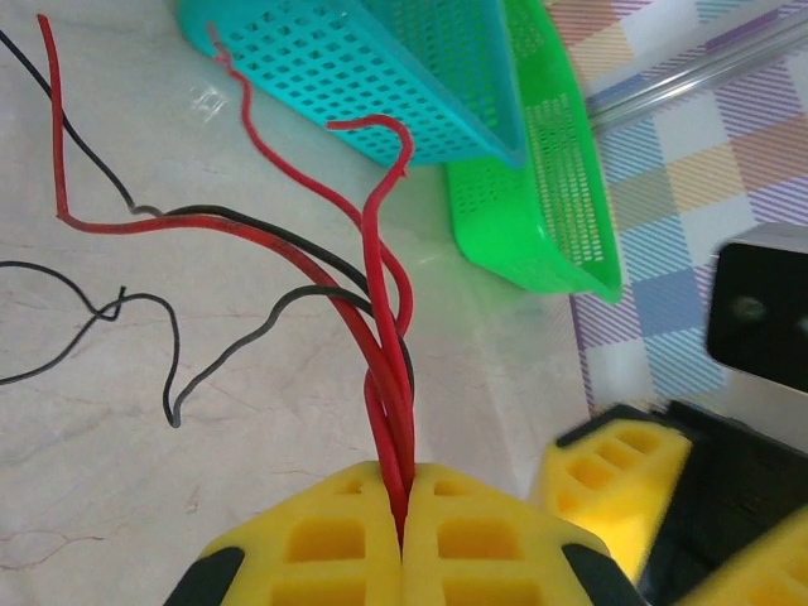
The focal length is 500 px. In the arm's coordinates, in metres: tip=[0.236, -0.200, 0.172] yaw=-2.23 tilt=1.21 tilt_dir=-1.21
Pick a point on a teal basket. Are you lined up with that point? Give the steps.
Teal basket: pixel (330, 63)
Going straight down, the gripper lands at: (48, 522)
Error right in the image ≈ 0.045 m
Error up in the image ≈ 0.231 m
Image right, in the arm's axes = (cos(yaw), sin(yaw)) = (cos(-2.23), sin(-2.23)) = (-0.612, -0.790)
Image up, in the arm's axes = (-sin(yaw), cos(yaw)) = (0.790, -0.612)
Move = error right × image right + error up × image up = 0.045 × (-0.612, -0.790) + 0.231 × (0.790, -0.612) = (0.155, -0.177) m
Goal = tip + move = (0.236, -0.200) + (0.155, -0.177) = (0.391, -0.377) m
Distance to move = √(0.155² + (-0.177)²) = 0.235 m
Lined up (within 0.02 m)? 0.235 ≥ 0.02, so no
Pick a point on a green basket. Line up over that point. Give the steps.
Green basket: pixel (534, 224)
Going straight down, the gripper lands at: (48, 522)
Error right in the image ≈ 0.247 m
Error up in the image ≈ 0.227 m
Image right, in the arm's axes = (cos(yaw), sin(yaw)) = (cos(-2.23), sin(-2.23)) = (-0.612, -0.790)
Image up, in the arm's axes = (-sin(yaw), cos(yaw)) = (0.790, -0.612)
Move = error right × image right + error up × image up = 0.247 × (-0.612, -0.790) + 0.227 × (0.790, -0.612) = (0.028, -0.334) m
Goal = tip + move = (0.236, -0.200) + (0.028, -0.334) = (0.264, -0.534) m
Distance to move = √(0.028² + (-0.334)²) = 0.335 m
Lined up before the move (within 0.02 m)? 0.335 ≥ 0.02, so no
